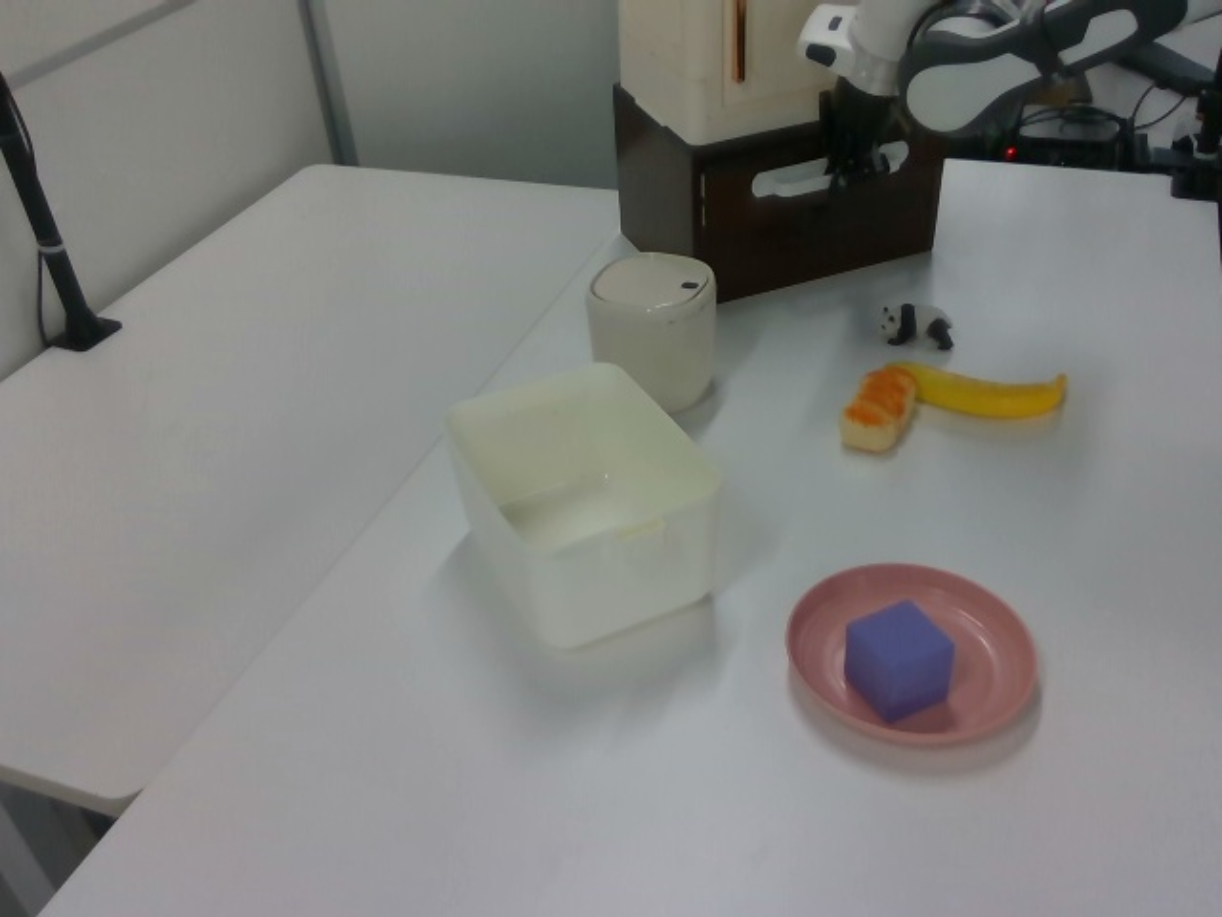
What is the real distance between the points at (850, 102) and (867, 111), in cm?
2.1
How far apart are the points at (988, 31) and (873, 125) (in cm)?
21.3
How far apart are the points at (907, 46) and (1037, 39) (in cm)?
18.4
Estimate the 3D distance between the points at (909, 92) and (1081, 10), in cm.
16.6
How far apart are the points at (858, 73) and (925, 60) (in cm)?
14.8
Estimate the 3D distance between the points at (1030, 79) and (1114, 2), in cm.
9.3
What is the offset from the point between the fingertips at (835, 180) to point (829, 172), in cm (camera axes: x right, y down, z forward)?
-0.9, -0.7, -1.0
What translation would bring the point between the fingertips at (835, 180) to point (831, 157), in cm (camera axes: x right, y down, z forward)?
-1.0, -1.9, -3.1
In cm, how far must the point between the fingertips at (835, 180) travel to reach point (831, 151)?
4.6
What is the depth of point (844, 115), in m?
1.26
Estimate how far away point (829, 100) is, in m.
1.33
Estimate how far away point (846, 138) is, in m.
1.30
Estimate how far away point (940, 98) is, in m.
1.06
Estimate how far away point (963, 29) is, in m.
1.05
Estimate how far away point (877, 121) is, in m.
1.25
